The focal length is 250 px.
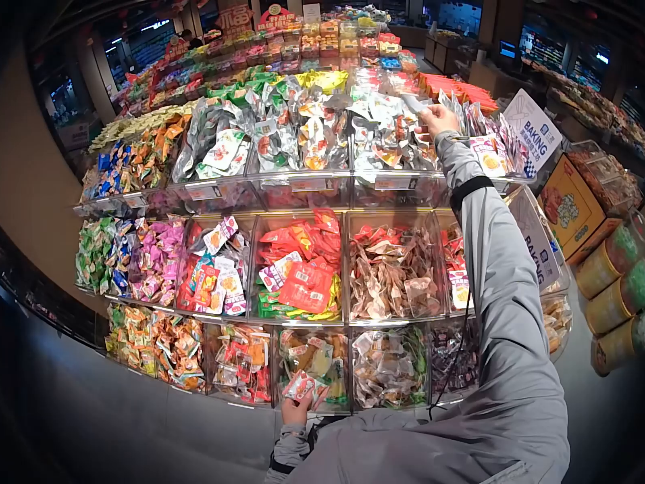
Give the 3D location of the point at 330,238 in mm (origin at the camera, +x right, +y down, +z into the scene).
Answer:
(20, -10, 651)

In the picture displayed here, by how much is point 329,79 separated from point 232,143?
13.80 inches

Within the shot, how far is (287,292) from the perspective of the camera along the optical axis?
61.9 centimetres

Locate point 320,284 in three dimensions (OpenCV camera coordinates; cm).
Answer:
(-0.6, 11.1, 64.4)

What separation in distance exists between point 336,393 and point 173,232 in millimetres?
750

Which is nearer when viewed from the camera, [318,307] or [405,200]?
[318,307]

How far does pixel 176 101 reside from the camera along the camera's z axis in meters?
2.65

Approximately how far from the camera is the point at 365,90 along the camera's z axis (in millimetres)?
596

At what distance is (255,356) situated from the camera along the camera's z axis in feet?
2.43

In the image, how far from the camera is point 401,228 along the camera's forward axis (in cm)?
69.3

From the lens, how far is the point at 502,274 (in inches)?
9.00

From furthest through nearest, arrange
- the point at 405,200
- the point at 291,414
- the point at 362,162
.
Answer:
the point at 405,200
the point at 362,162
the point at 291,414

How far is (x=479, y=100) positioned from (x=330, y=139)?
0.53 metres

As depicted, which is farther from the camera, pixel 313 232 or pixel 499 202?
pixel 313 232

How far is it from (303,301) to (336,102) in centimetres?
49.8

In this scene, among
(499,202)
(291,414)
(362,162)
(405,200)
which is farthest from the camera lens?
(405,200)

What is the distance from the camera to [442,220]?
0.63 meters

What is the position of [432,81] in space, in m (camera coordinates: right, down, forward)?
(0.359, -0.537, 0.640)

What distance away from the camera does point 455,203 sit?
33.6 cm

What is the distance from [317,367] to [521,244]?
2.377 ft

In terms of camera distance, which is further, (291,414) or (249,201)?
(249,201)

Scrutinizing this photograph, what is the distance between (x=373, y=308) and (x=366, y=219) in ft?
0.84

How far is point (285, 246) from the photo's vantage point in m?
0.67
